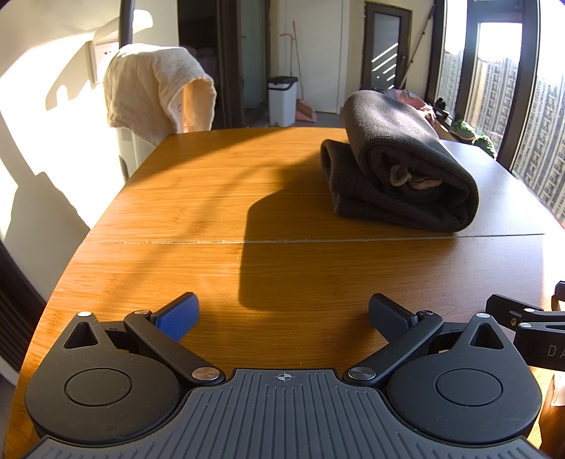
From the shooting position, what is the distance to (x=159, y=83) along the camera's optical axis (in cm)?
31.8

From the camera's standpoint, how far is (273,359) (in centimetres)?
13.0

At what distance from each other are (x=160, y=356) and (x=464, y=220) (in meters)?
0.24

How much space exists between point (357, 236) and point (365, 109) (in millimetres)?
114

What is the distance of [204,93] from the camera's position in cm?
39.0

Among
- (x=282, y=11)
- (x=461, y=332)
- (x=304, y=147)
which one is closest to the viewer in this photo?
(x=461, y=332)

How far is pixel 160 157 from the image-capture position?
0.33 metres

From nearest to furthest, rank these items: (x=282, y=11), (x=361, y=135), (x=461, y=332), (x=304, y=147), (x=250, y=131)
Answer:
1. (x=461, y=332)
2. (x=361, y=135)
3. (x=304, y=147)
4. (x=250, y=131)
5. (x=282, y=11)

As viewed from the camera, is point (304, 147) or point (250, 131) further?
point (250, 131)

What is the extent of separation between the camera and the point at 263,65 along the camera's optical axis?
197.4 centimetres

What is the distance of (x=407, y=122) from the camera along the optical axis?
0.21m

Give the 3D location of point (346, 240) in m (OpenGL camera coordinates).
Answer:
(0.048, -0.005, -0.201)

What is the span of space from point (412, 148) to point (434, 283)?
0.10 metres

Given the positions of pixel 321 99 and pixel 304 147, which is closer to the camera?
pixel 304 147

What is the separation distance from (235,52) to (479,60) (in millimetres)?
1595

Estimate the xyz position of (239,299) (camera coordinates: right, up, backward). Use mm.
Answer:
(-27, -41, -160)

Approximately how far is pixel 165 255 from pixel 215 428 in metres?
0.17

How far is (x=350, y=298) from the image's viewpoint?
0.524 ft

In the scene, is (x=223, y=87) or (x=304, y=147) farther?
(x=223, y=87)

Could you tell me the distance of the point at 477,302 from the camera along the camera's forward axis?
15.0 centimetres

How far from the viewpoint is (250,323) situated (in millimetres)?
147

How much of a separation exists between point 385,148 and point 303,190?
98 mm

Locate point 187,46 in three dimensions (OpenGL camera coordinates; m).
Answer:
(-0.707, 1.374, -1.511)
